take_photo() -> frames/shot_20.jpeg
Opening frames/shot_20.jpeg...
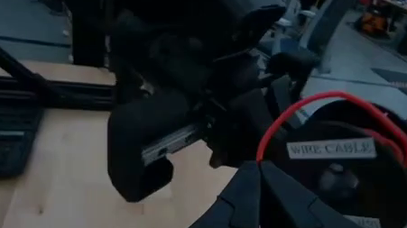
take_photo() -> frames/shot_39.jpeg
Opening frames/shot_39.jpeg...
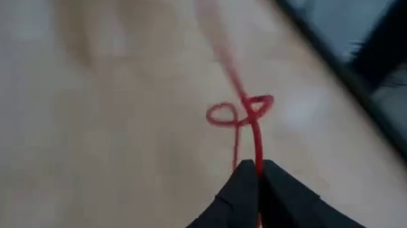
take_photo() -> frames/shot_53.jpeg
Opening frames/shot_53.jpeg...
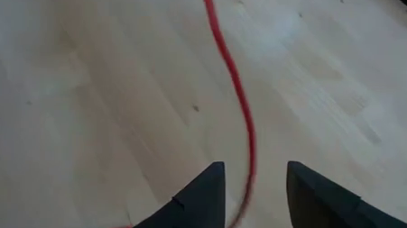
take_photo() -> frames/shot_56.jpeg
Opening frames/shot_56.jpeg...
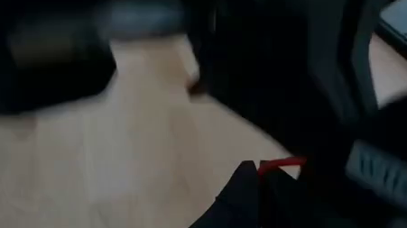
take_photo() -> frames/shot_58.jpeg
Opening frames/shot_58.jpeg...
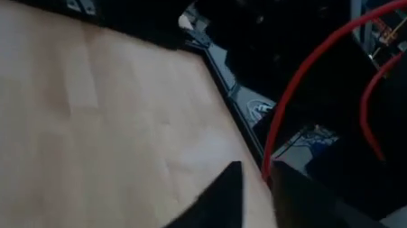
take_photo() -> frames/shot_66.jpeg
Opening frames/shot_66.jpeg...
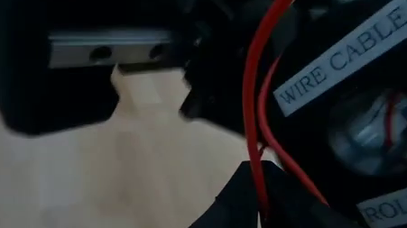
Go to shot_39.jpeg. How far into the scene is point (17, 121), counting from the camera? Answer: 0.296 m.
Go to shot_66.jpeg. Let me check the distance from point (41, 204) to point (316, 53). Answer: 0.315 m.
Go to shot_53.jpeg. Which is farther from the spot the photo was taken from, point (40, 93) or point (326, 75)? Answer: Point (326, 75).
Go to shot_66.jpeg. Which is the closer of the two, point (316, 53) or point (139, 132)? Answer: Point (316, 53).
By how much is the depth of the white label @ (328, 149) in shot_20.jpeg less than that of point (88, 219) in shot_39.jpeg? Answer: 0.111 m.
